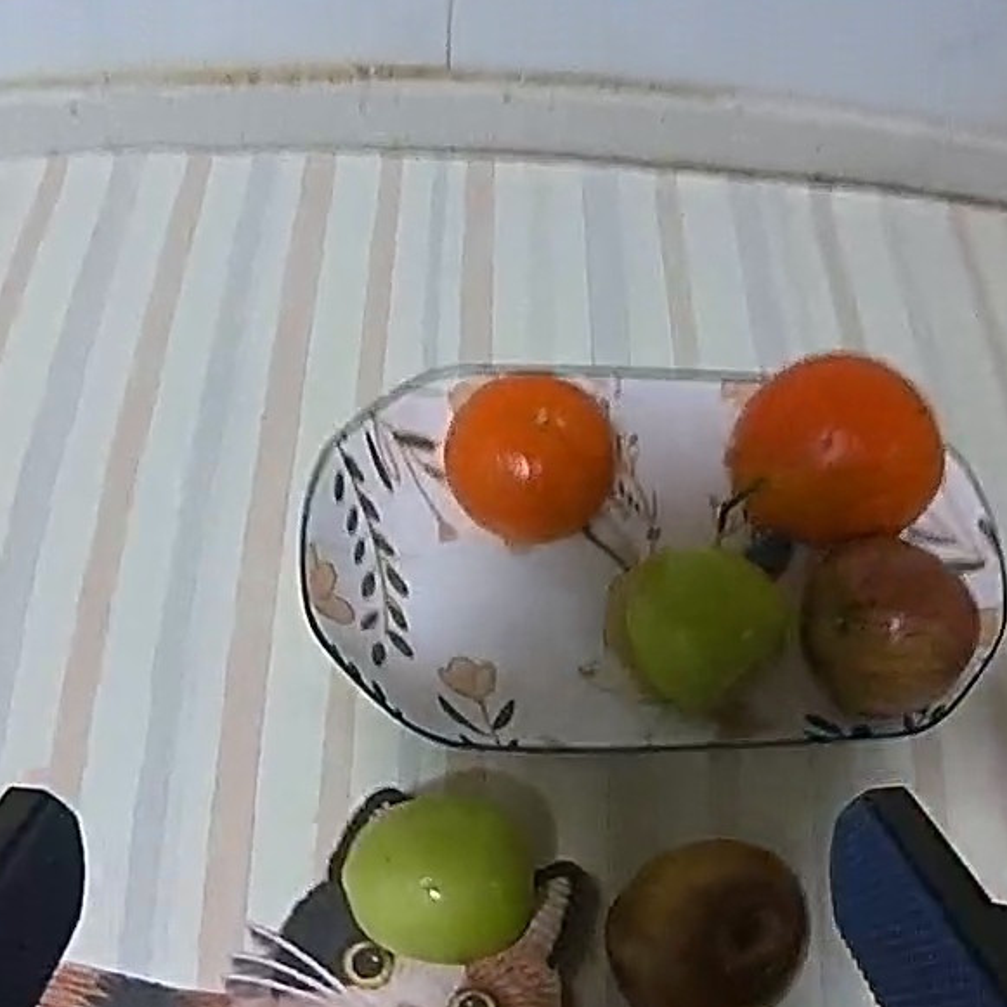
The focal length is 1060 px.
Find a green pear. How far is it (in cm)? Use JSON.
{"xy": [702, 621], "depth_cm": 34.6}
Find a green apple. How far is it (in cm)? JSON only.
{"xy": [444, 876], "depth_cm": 30.5}
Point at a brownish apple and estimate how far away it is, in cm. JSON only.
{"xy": [702, 929], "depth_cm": 29.4}
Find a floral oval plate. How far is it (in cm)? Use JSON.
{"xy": [376, 522], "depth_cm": 40.7}
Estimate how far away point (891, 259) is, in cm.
50.6
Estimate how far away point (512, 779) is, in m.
0.371
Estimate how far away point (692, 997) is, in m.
0.292
